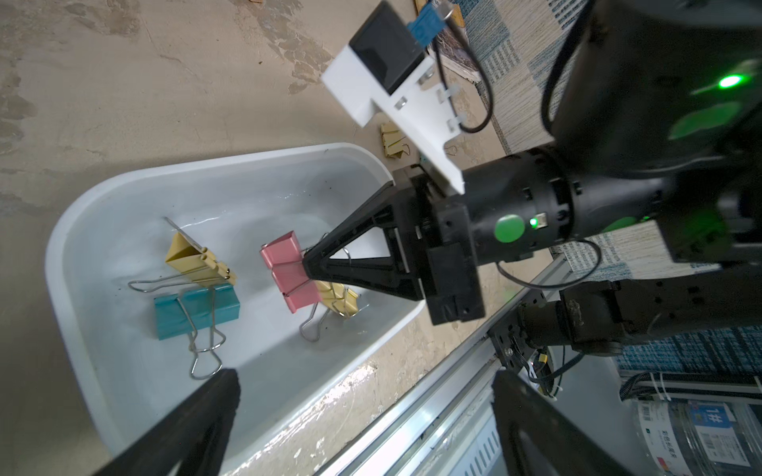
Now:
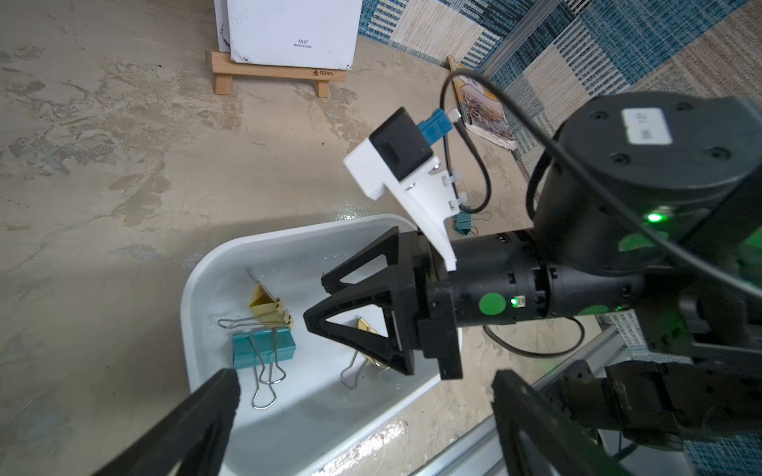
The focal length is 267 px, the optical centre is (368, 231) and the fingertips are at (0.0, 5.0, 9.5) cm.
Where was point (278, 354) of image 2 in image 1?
[217, 315]
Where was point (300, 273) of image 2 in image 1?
[241, 220]
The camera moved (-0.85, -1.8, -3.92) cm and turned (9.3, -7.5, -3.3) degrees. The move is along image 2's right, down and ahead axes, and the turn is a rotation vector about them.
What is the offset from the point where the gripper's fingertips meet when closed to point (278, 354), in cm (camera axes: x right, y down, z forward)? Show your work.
In image 1: (217, 315)
Lens distortion: small
With the camera's turn undone = (217, 315) rotated by (-9.3, 7.5, 3.3) degrees = (247, 350)
Parallax in x = 247 − 278 = -31 px
Pixels from centre = 247 − 368 = -121 px
Depth = (focal length × move right − pixels from centre × move ahead) ÷ parallax = (267 × (-0.85) − (-121) × (-3.92)) ÷ (-31) = (-226.95 − 474.32) ÷ (-31) = -701.27 ÷ (-31) = 22.6 cm
Right of the camera ≈ -7.6 cm
Down from the camera ≈ 9.8 cm
From the fingertips = (right, down, depth) − fingertips = (-7.6, 9.8, 22.6) − (0.0, 5.0, 9.5) = (-7.6, 4.8, 13.1) cm
Would closing now pinch that exact spot? no
